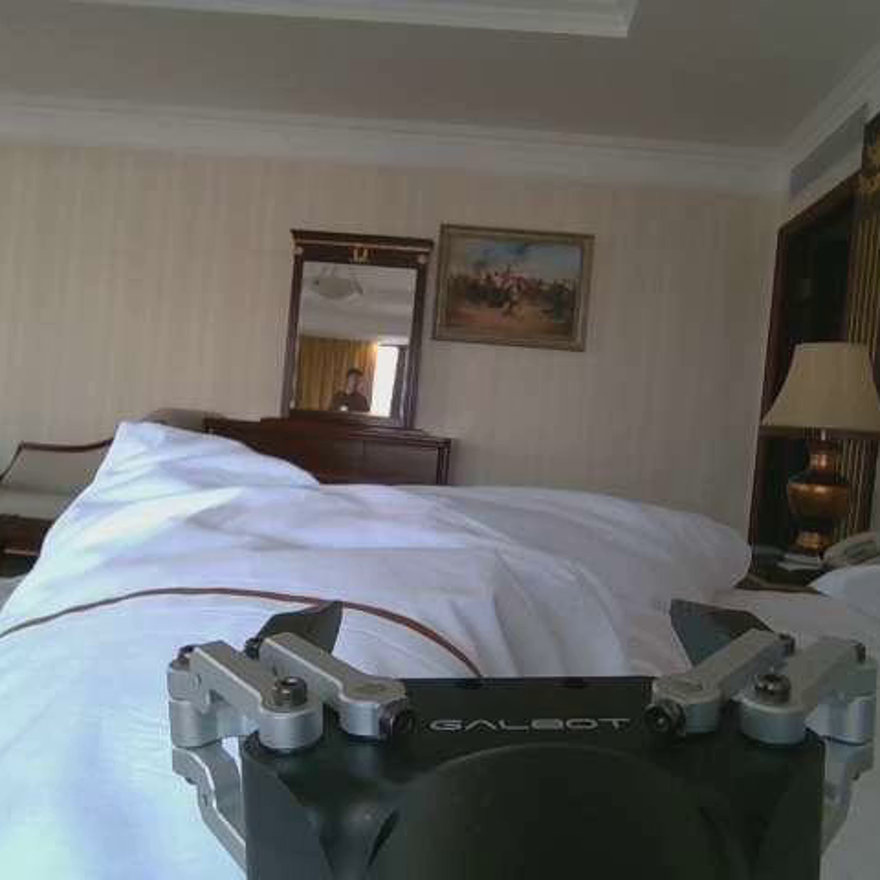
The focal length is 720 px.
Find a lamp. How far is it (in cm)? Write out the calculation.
Pixel: (825, 402)
Edge pixels: (805, 342), (846, 504)
Span in the image = √((846 - 805)² + (504 - 342)²) = 167 px
Physical span ≈ 55.2 cm
Depth = focal length × physical span / span in the image = 720 × 55.2 / 167 = 238.0 cm
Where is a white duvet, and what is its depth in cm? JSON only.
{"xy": [48, 780], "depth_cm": 27.4}
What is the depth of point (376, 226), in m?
3.738
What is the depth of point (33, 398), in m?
3.824
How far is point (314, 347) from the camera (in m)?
3.722
